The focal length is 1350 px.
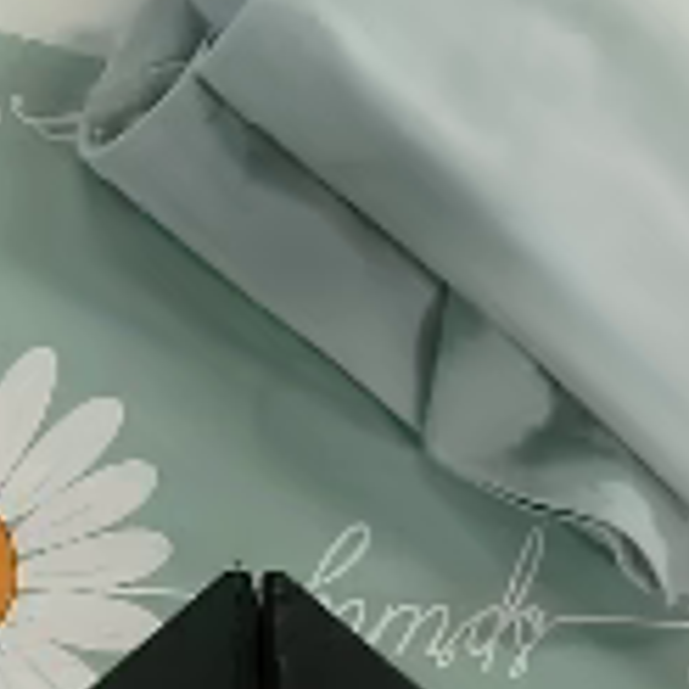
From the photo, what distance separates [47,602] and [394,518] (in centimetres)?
10.9

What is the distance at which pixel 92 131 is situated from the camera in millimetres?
347

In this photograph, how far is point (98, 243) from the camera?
1.135 feet

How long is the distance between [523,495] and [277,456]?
0.293 ft

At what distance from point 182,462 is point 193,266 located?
53 mm

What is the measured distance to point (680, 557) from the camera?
0.457 m

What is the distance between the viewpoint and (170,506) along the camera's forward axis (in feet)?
1.153

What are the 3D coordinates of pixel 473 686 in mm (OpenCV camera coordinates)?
(39, 103, 404)

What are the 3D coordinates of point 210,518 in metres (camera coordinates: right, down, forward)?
(-0.036, 0.047, 0.358)

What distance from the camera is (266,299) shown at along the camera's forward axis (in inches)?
14.67

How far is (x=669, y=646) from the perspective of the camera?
451 millimetres

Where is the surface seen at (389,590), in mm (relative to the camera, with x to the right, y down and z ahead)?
(13, 72, 389)

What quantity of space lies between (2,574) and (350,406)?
11.2 centimetres

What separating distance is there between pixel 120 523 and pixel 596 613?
0.560ft

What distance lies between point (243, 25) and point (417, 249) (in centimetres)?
8.4

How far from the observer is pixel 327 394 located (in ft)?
1.254

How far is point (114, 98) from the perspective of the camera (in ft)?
1.153

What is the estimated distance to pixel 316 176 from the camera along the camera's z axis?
38.6 cm
